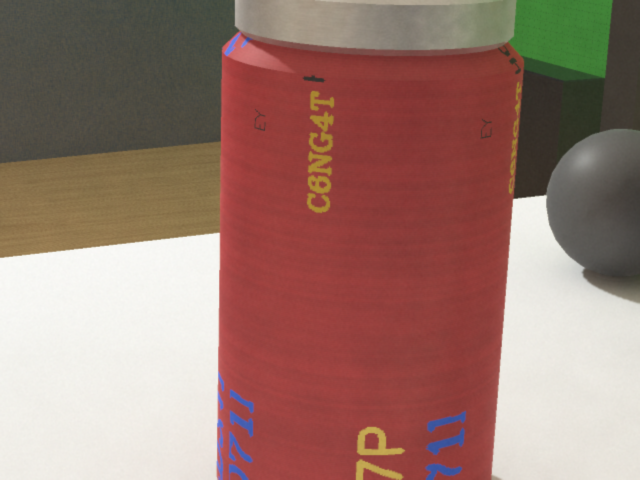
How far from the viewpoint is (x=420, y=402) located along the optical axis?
361 millimetres

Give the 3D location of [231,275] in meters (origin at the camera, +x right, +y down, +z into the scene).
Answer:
(-0.024, 0.010, 0.370)

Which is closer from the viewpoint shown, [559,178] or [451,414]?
[451,414]

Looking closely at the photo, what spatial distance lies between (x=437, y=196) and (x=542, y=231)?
35.0 centimetres

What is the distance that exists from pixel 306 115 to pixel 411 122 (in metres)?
0.026

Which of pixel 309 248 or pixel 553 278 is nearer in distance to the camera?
pixel 309 248

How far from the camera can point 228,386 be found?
0.381m

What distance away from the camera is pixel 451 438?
0.369m

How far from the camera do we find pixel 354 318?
351mm

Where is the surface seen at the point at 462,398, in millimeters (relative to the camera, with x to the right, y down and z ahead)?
(39, 43, 368)

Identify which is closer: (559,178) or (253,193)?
(253,193)

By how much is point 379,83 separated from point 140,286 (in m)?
0.273

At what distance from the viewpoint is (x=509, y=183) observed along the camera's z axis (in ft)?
1.199

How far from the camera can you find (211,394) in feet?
1.559

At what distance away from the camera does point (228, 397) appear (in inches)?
15.04

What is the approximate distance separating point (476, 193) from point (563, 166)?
263 mm

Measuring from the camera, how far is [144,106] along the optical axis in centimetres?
409.3
